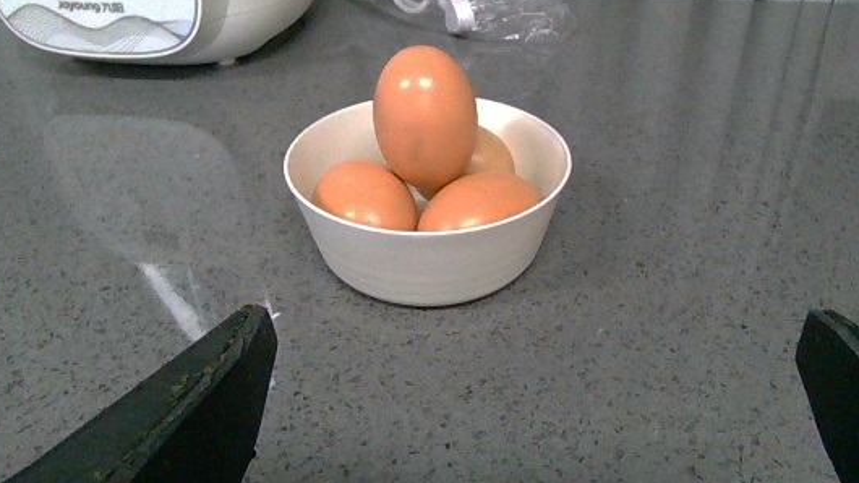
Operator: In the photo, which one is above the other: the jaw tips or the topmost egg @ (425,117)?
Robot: In the photo, the topmost egg @ (425,117) is above the jaw tips.
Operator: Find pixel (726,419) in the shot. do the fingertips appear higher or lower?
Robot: In the shot, the fingertips appear higher than pixel (726,419).
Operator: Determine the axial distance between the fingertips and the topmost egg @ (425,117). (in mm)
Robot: That'd be 156 mm.
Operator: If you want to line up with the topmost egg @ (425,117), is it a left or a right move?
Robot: Left, no doubt.
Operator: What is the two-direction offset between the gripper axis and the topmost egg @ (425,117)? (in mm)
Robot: Shift 27 mm to the left and 35 mm down.
